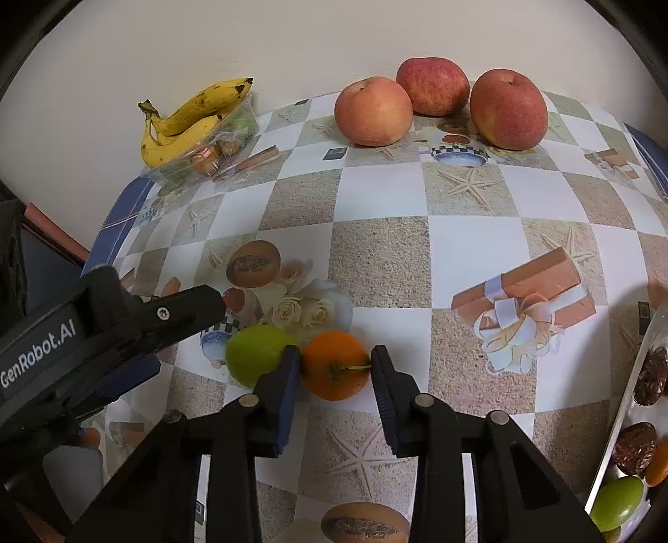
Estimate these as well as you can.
What is the depth value of the bench seen at (x=384, y=255) in millimetres? Digits only.
Answer:
157
What distance separates the green fruit seen at (x=256, y=354) from the camera in millimetres? Digits only.
Answer:
121
Range to the orange seen at (x=335, y=364) in millimetres? Digits only.
Answer:
111
Less than 110mm between the lens and point (x=494, y=150)? Reply YES or NO.
Answer:
NO
distance from camera to point (x=399, y=329) in millimetres? Digits only.
Answer:
139
Q: distance between the bench seen at (x=384, y=255) and the orange seen at (x=335, y=364) in millimetres? Digits only.
Answer:
78
If I'm looking through this camera, how far away is point (x=498, y=100) in millimetres? Digits only.
Answer:
128
How far away from the viewer does point (x=307, y=468) sit in millimetres? Digits only.
Answer:
122
